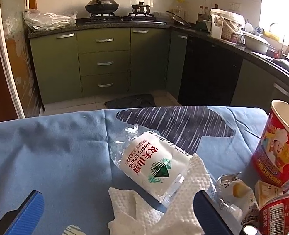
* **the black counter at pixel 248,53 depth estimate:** 86cm
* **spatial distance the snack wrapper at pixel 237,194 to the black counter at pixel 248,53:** 95cm
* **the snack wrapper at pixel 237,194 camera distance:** 18cm
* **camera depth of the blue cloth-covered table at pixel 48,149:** 25cm
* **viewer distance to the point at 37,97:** 146cm
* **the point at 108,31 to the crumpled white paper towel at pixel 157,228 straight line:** 155cm
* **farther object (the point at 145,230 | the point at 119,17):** the point at 119,17
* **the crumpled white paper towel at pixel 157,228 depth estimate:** 14cm
